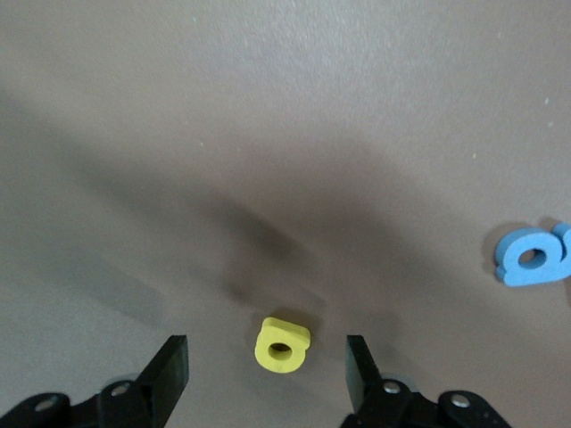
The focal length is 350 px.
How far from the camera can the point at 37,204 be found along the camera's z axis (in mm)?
157

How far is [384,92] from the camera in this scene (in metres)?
0.134

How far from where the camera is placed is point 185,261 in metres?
0.161

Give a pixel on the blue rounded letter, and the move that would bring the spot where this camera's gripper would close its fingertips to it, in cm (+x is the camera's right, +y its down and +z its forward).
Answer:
[532,257], offset (11.5, -4.5, -1.7)

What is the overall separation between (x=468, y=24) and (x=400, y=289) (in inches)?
4.31

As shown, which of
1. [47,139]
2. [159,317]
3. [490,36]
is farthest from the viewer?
[159,317]

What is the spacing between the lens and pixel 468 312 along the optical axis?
159 mm

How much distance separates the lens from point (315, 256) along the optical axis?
15.5 centimetres

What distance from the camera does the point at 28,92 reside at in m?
0.142

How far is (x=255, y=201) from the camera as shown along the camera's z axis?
5.89 inches

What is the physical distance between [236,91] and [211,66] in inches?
0.52

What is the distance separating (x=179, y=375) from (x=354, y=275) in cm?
8.7

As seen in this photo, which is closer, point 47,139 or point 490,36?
point 490,36

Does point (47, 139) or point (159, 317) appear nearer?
point (47, 139)

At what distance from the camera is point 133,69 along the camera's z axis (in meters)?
0.137

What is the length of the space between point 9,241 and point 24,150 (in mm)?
47

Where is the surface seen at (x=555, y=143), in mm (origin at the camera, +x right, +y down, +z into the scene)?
(105, -30, 135)

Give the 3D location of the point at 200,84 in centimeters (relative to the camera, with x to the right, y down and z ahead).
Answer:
(-3.5, -5.3, 13.7)
